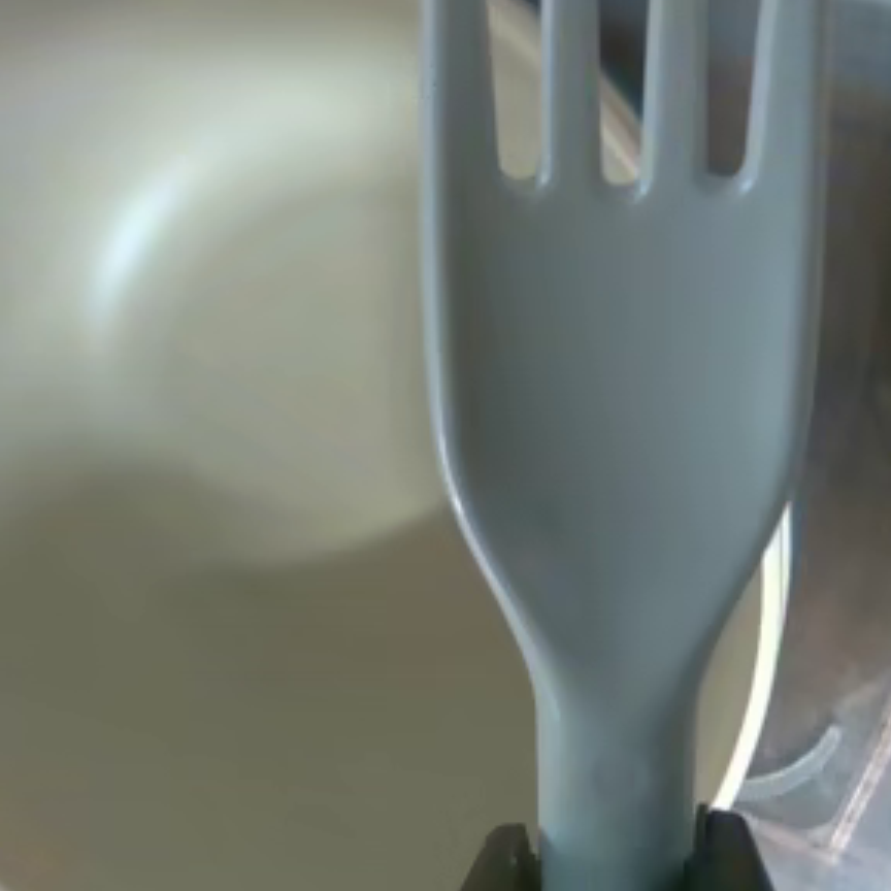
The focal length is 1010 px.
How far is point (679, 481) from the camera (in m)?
0.088
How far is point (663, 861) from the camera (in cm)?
8.6
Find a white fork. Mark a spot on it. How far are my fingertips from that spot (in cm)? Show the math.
Where the fingertips would meet: at (573, 878), depth ~ 9.5 cm
White fork: at (623, 295), depth ~ 8.8 cm
Forward = object depth - fingertip depth = 8.8 - 9.5 = -0.7 cm
Right of the fingertips ~ 0.4 cm
Down from the fingertips ~ -5.4 cm
Total distance = sqrt(forward**2 + right**2 + down**2) = sqrt((-0.7)**2 + 0.4**2 + (-5.4)**2) = 5.5 cm
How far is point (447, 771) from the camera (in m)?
0.193
